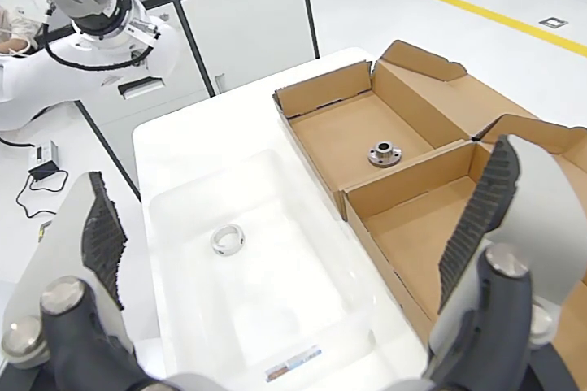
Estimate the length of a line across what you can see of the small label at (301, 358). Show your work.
True span ≈ 6.8 cm
Opposite edges: (266, 377), (321, 349)
Span in pixels = sqrt((321 - 266)^2 + (377 - 349)^2) = 62 px
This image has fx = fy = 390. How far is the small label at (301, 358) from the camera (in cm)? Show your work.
Distance = focal length * true span / span in pixels = 390 * 6.8 / 62 = 42.8 cm
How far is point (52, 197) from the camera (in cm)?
185.5
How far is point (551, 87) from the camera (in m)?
1.954
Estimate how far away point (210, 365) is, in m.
0.452
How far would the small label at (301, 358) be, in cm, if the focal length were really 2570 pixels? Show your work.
Distance = focal length * true span / span in pixels = 2570 * 6.8 / 62 = 281.9 cm
